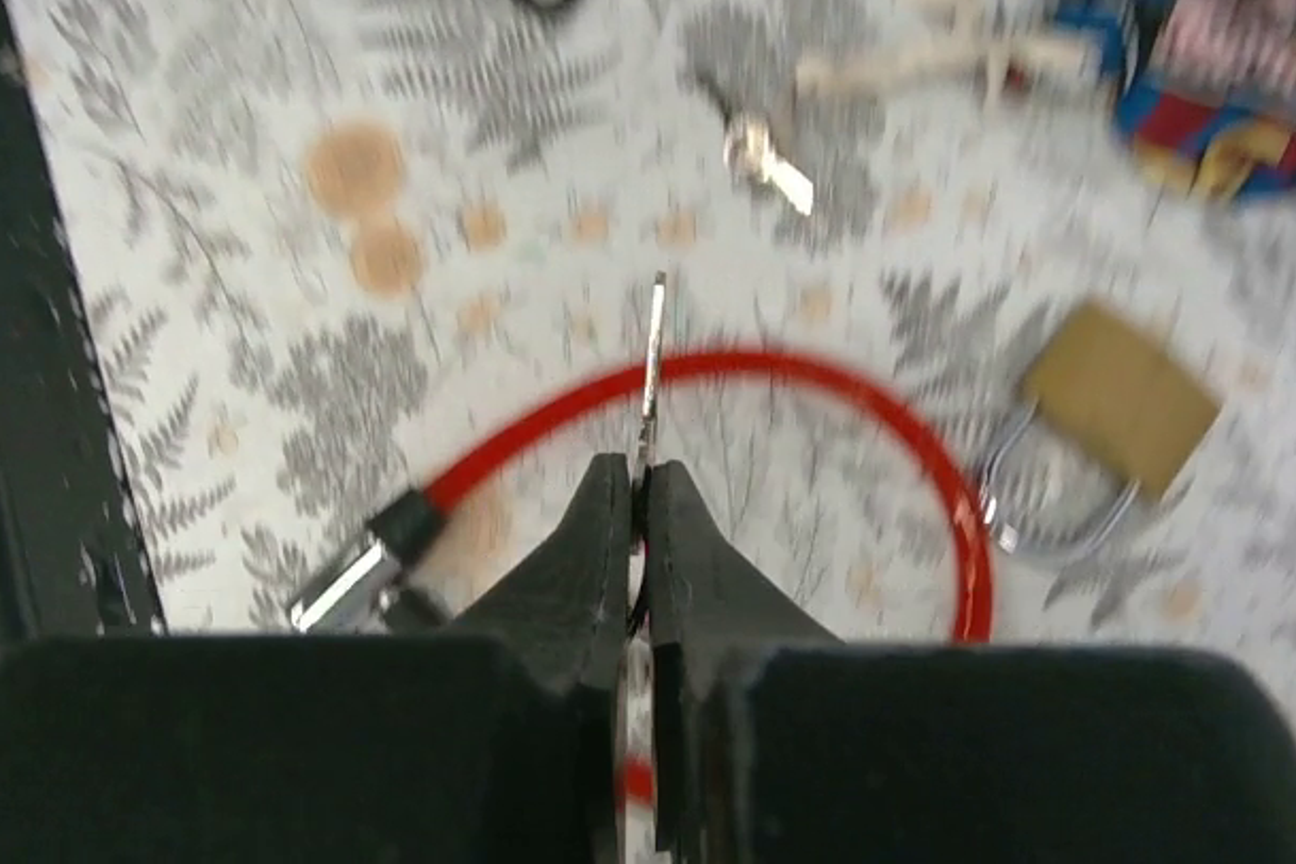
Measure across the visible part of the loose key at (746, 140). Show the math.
Physical size ≈ 7.2 cm
Edges: (698, 74), (798, 212)
Apparent size = √((798 − 698)² + (212 − 74)²) = 170 px
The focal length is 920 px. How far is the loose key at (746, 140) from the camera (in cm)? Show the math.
Distance = focal length × physical size / apparent size = 920 × 7.2 / 170 = 39.0 cm
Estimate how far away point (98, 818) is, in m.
0.031
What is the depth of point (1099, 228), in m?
0.376
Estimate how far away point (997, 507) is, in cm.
35.1
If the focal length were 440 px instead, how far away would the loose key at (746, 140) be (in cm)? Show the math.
Distance = focal length × physical size / apparent size = 440 × 7.2 / 170 = 18.6 cm
